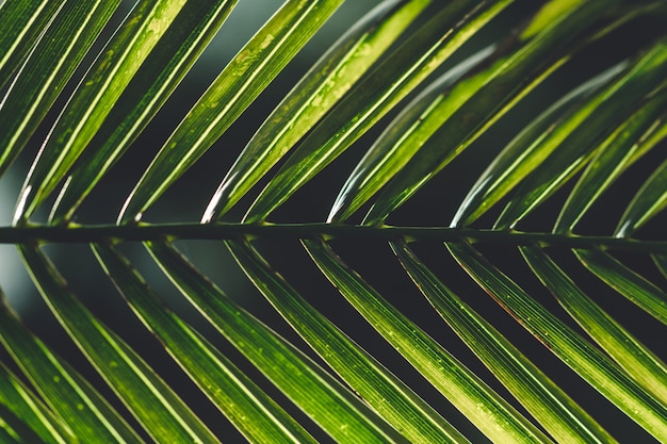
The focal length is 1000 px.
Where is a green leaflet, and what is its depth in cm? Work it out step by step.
Position in the image: (527, 148)
Endpoints: (451, 225), (625, 63)
Span in pixels = sqrt((625 - 451)^2 + (225 - 63)^2) = 238 px
Actual span: about 13.0 cm
Depth = focal length * actual span / span in pixels = 1000 * 13.0 / 238 = 54.6 cm
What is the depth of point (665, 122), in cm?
53.1
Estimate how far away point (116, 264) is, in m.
0.54
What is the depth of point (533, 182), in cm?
56.0
